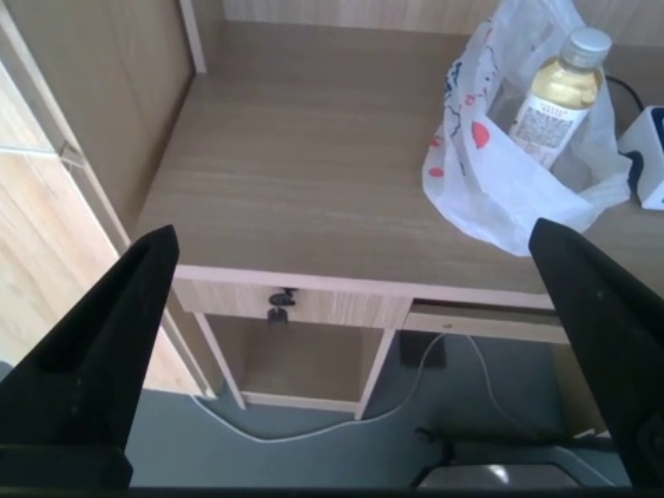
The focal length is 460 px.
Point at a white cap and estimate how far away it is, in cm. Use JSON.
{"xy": [584, 49], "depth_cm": 39.9}
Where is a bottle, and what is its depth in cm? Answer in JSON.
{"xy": [566, 83], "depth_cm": 42.2}
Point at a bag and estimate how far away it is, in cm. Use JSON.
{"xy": [493, 191], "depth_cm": 45.0}
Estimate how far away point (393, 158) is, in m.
0.556
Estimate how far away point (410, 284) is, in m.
0.456
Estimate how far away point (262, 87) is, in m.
0.630
